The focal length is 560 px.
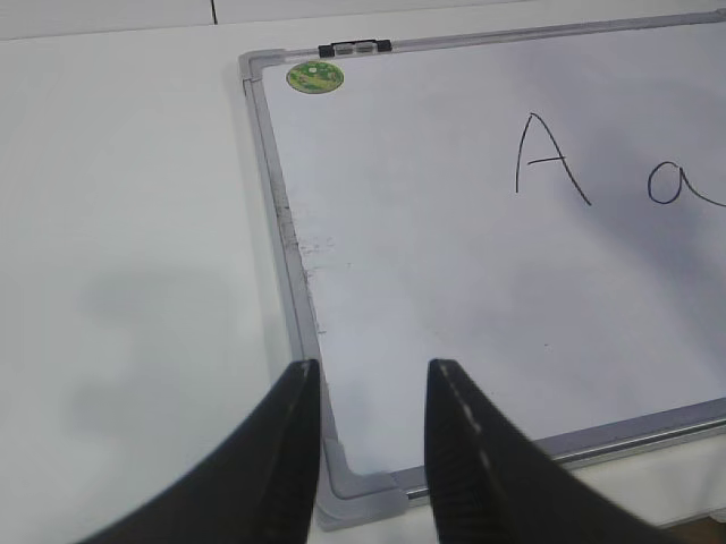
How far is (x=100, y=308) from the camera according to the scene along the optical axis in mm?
379

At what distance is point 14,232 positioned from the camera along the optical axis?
42.0 cm

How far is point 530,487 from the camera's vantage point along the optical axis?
73 millimetres

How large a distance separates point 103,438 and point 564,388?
0.275 metres

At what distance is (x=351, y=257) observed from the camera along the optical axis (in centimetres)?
40.9

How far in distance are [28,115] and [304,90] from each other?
250mm

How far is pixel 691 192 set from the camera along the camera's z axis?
1.533ft

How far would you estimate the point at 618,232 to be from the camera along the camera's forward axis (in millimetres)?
435

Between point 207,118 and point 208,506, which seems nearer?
point 208,506

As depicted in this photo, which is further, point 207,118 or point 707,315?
point 207,118

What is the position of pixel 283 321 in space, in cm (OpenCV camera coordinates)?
(-5.4, 4.6, 37.6)

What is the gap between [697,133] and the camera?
1.704 ft

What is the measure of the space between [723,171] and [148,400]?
490 millimetres

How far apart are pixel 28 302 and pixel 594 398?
14.71 inches

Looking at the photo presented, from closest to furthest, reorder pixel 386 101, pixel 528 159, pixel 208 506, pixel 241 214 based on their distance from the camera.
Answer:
pixel 208 506, pixel 241 214, pixel 528 159, pixel 386 101

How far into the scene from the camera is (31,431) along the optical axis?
0.324 metres

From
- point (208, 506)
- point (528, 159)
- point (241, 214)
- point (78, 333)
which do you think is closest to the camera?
point (208, 506)

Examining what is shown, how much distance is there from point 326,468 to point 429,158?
0.912 feet

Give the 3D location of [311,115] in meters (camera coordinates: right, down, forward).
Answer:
(-0.048, -0.129, 0.518)

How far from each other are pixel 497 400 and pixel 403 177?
0.204 metres

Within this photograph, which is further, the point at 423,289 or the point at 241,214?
the point at 241,214

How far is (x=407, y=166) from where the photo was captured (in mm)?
476

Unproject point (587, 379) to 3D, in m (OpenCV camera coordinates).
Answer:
(0.140, 0.079, 0.353)
